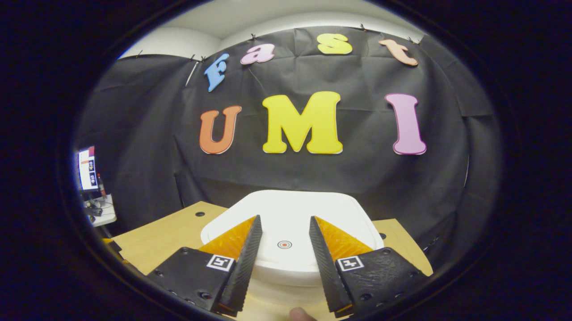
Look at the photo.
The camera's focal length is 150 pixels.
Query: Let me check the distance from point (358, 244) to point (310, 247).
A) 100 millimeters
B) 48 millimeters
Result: B) 48 millimeters
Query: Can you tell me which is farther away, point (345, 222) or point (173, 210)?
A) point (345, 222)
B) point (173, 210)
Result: B) point (173, 210)
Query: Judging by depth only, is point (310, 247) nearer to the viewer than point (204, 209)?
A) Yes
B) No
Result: A) Yes
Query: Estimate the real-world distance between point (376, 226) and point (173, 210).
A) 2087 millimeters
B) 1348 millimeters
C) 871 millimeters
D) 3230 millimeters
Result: B) 1348 millimeters
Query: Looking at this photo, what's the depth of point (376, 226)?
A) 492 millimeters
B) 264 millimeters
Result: A) 492 millimeters
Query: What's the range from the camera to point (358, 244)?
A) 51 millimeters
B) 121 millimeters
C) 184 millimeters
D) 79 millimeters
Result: D) 79 millimeters
